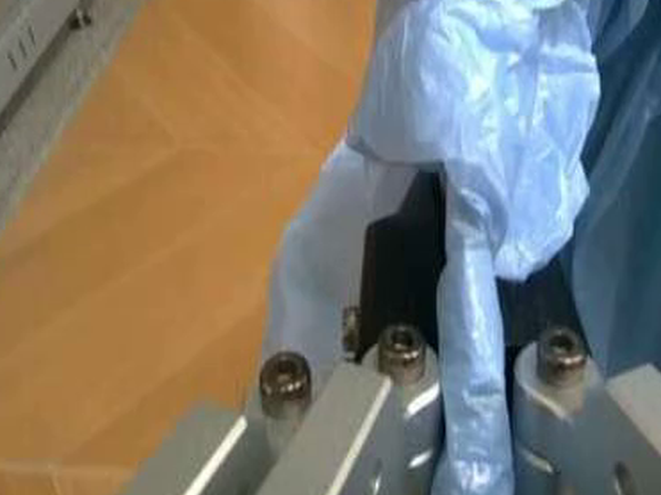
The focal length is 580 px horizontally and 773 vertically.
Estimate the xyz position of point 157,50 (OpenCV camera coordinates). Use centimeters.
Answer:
(-29.2, -25.4, 100.2)

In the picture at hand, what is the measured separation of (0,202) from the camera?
2.643 ft

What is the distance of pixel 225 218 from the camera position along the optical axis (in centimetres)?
75.3

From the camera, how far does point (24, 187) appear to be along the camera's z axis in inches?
32.22

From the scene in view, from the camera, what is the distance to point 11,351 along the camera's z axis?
0.664 meters

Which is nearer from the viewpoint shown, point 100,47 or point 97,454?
point 97,454

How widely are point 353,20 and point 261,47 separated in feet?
0.559

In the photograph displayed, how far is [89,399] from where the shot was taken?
2.031 feet

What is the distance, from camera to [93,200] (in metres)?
0.795

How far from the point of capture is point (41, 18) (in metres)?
0.945

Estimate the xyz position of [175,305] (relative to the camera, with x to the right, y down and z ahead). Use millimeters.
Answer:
(-174, 48, 679)

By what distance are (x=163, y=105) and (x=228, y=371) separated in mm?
417

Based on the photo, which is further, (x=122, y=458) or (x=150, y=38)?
(x=150, y=38)

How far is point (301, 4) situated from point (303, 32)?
85mm

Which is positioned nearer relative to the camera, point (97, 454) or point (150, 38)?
point (97, 454)

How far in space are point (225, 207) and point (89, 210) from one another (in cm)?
17.7

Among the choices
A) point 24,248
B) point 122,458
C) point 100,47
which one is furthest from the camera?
point 100,47

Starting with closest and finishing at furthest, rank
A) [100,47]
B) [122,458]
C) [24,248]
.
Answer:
1. [122,458]
2. [24,248]
3. [100,47]

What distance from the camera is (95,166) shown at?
0.834 meters

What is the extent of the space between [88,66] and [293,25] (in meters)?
0.342

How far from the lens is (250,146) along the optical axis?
832mm

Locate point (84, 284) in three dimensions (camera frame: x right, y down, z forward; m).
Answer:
(-0.286, 0.031, 0.711)

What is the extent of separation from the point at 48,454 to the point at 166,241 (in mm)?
226
